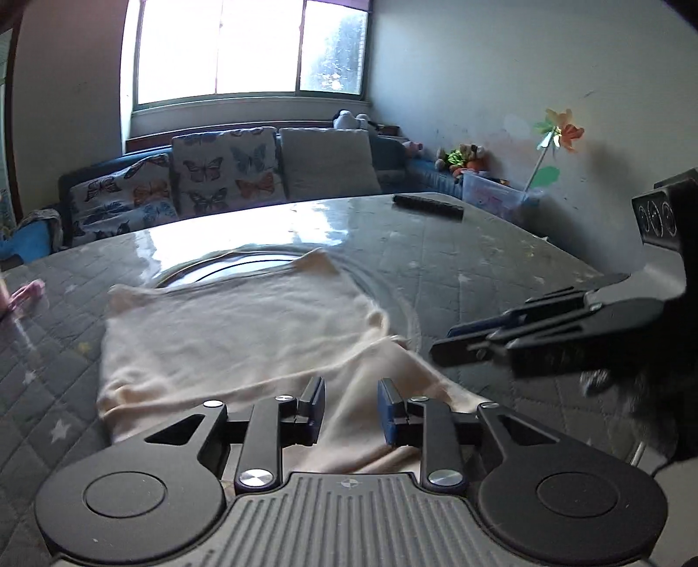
<question>Compare the depth of the cream garment at <245, 330> and the table at <480, 270>. Which is farther?
Options: the cream garment | the table</question>
<answer>the table</answer>
<question>Compare the depth of point <494, 167> and point <318, 315>. Which is farther?
Options: point <318, 315> | point <494, 167></question>
<answer>point <494, 167></answer>
<question>Compare the depth of point <446, 435> and point <176, 329>. Which is farther?
Options: point <176, 329> | point <446, 435></question>
<answer>point <176, 329></answer>
<question>Compare the depth of point <467, 217> and point <80, 339>. Which is farther?
Options: point <80, 339> | point <467, 217></question>
<answer>point <467, 217></answer>
<question>Give me the direct distance from the cream garment at <245, 330> to point <467, 217>.
Options: 21.8 inches | 14.4 inches</question>
<answer>21.8 inches</answer>
